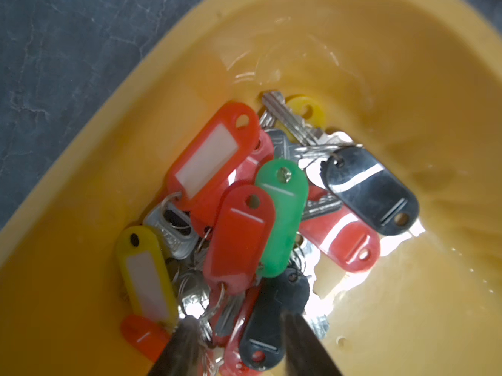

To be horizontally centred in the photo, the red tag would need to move left.
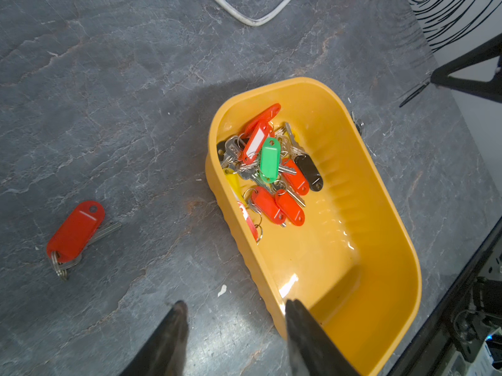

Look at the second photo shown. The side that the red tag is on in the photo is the left.
